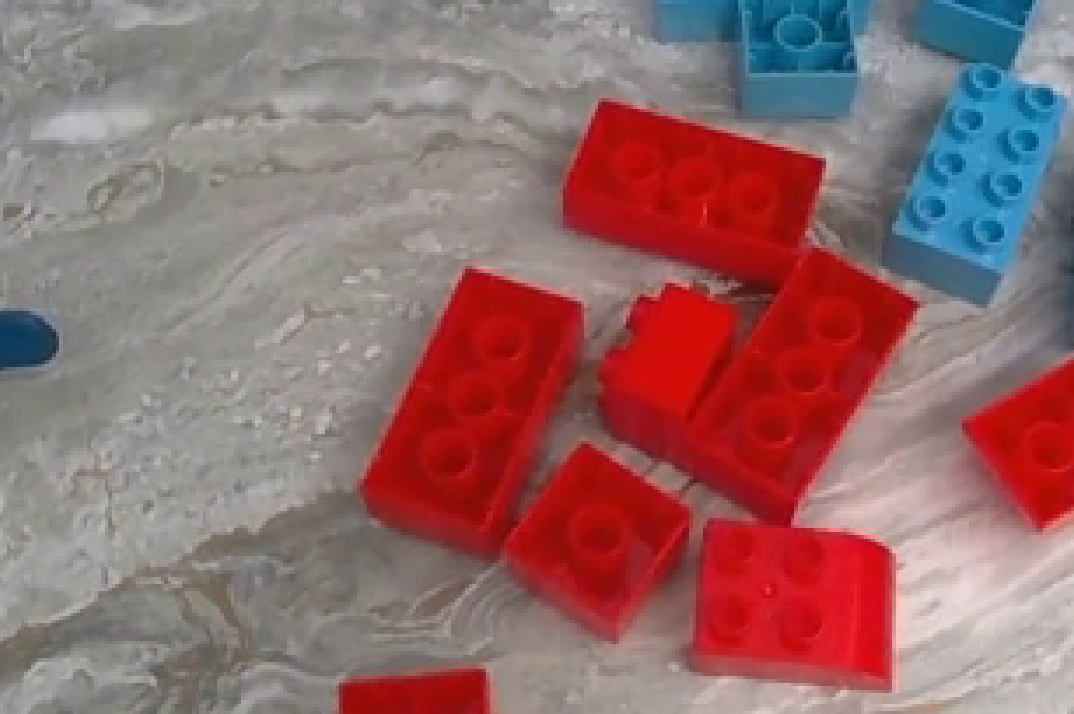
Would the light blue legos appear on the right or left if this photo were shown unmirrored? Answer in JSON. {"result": "right"}
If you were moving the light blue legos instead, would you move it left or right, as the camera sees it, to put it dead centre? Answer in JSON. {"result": "left"}
